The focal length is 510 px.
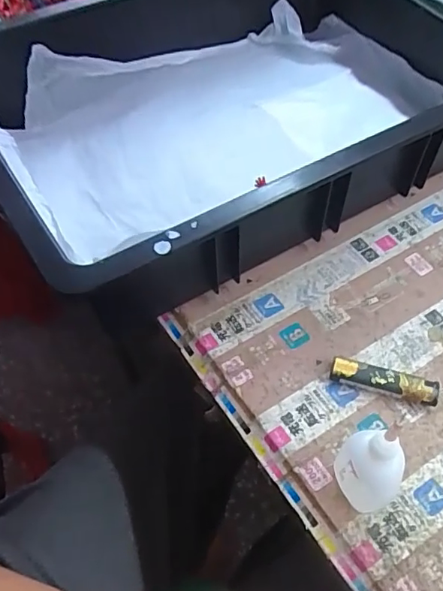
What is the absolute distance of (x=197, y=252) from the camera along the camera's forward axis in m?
0.979

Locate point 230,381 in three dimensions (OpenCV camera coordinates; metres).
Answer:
(0.008, 0.066, 0.385)

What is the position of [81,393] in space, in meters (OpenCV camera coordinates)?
(-0.311, 0.223, 1.163)

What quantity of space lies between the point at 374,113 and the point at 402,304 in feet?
0.786

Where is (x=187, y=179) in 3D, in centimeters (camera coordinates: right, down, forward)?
(-3.3, -11.5, 54.6)

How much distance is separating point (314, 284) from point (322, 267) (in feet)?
0.063

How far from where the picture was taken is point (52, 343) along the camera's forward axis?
3.998ft

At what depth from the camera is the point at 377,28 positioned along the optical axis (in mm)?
583

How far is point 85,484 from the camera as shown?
1.610 feet

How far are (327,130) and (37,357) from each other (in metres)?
0.920

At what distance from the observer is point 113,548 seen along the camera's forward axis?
0.457 metres

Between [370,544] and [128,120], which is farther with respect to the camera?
[128,120]

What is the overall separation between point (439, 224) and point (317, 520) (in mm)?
296

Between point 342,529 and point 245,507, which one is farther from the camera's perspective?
point 245,507

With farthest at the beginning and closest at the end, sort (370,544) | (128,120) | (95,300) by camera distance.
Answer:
(95,300) → (128,120) → (370,544)

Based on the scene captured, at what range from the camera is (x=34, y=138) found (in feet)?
1.782

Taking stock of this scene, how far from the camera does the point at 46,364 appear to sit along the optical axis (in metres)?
1.218

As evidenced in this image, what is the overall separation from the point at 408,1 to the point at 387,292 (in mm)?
322

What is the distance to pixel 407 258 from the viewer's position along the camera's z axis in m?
0.446

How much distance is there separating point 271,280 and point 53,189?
233mm

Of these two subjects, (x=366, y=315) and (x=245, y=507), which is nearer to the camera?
(x=366, y=315)

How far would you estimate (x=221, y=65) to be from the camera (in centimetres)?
61.4

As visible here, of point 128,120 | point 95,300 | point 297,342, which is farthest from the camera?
point 95,300
